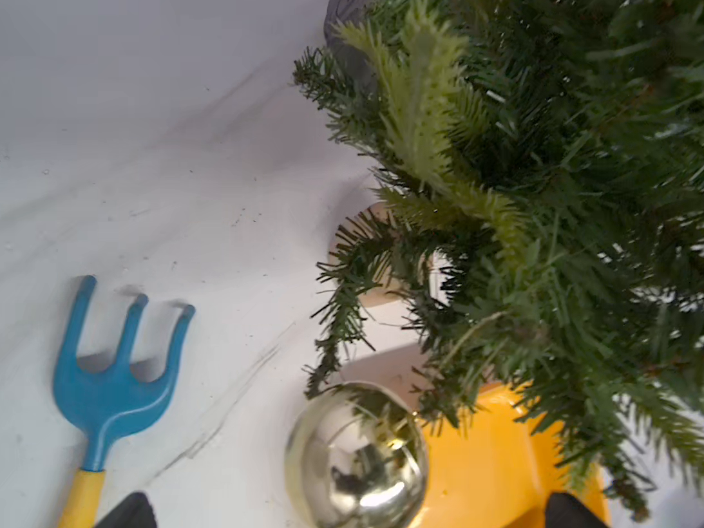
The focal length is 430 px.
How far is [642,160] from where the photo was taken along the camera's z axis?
172mm

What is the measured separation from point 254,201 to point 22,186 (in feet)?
0.507

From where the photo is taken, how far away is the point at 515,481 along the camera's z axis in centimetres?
41.4

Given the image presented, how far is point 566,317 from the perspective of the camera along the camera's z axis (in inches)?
5.82

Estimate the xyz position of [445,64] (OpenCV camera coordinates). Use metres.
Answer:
(0.018, -0.036, 0.083)

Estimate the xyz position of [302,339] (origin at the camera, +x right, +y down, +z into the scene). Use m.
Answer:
(-0.041, 0.058, 0.354)

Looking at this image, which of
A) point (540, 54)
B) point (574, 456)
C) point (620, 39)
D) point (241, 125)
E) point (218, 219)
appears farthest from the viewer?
point (241, 125)

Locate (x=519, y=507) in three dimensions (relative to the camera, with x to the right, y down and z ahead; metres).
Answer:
(0.161, 0.219, 0.410)

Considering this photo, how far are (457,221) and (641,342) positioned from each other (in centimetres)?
7.5

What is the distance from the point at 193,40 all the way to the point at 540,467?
481 mm

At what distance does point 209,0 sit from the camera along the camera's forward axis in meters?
0.373

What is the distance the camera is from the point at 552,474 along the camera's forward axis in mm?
413

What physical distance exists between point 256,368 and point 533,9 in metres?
0.277

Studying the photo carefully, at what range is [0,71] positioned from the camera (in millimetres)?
299

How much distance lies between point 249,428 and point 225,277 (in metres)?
0.108

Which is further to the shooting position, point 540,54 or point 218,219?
point 218,219

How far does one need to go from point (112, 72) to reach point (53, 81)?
0.039 meters

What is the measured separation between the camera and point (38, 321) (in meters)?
0.283

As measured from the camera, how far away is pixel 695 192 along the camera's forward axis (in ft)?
0.558

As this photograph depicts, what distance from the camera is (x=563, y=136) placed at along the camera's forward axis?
0.176 m

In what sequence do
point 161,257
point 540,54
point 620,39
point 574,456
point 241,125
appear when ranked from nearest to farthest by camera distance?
point 620,39
point 574,456
point 540,54
point 161,257
point 241,125

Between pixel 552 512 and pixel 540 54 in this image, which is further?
pixel 540 54

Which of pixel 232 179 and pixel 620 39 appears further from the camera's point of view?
pixel 232 179
